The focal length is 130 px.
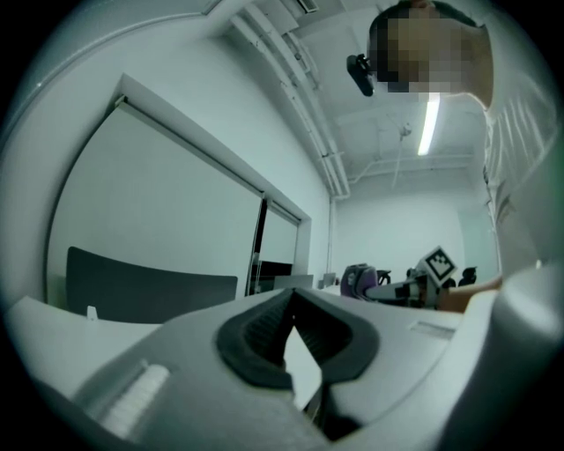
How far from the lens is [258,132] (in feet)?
3.58

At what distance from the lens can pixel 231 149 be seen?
831 mm

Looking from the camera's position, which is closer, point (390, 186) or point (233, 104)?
point (233, 104)

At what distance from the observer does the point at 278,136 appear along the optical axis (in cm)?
138.4

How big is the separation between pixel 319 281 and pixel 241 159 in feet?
6.98

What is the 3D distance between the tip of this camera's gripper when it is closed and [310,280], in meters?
1.67

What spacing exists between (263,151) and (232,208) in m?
0.61

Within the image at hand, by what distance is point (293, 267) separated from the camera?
1.84 meters

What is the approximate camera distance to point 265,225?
4.585 feet

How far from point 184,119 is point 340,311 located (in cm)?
106.5

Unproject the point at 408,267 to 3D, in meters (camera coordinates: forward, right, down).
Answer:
(2.024, 2.376, 0.872)

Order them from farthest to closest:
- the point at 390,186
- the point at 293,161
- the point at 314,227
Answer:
the point at 390,186 → the point at 314,227 → the point at 293,161

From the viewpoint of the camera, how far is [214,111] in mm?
696

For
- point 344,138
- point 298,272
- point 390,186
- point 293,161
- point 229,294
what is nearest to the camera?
point 229,294

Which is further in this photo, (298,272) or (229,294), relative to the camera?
(298,272)

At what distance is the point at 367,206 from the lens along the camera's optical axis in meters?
2.85

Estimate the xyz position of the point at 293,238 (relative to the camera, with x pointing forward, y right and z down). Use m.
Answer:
(1.871, 0.069, 0.211)

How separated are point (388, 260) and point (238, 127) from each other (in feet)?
10.44

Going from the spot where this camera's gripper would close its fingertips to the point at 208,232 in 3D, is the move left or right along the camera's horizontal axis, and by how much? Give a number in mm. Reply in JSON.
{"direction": "left", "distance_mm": 548}

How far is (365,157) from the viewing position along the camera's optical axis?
274.1cm

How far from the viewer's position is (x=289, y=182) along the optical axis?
4.903ft

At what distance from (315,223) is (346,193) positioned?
1489 millimetres

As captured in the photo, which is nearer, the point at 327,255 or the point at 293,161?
the point at 293,161

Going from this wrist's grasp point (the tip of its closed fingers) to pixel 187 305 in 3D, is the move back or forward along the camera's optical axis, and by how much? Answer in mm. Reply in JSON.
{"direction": "forward", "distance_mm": 372}

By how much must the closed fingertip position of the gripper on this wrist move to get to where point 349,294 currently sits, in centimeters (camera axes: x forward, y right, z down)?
(13.4, 12.0, 9.6)

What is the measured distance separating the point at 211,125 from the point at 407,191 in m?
3.71

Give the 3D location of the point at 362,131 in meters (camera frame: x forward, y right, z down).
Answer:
(2.140, 1.486, -1.839)
